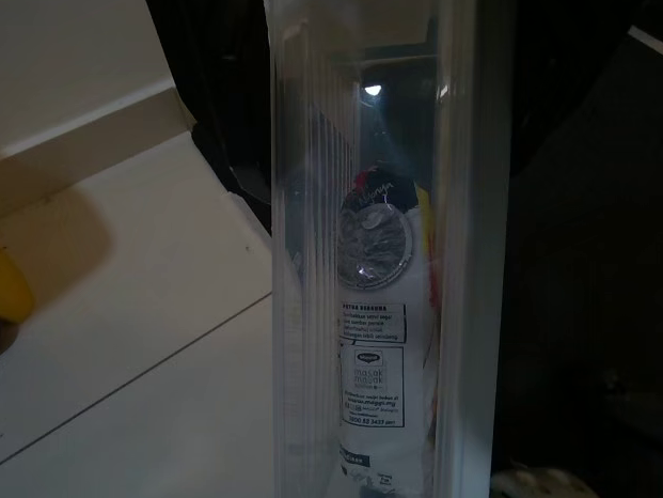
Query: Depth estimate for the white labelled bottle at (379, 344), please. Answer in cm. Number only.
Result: 10.0
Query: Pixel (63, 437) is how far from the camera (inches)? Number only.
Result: 18.4
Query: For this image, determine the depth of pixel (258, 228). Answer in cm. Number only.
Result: 57.7
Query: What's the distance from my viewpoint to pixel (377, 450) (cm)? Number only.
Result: 10.8
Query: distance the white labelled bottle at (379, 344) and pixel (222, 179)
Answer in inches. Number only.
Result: 21.8
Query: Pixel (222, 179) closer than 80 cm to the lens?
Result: yes
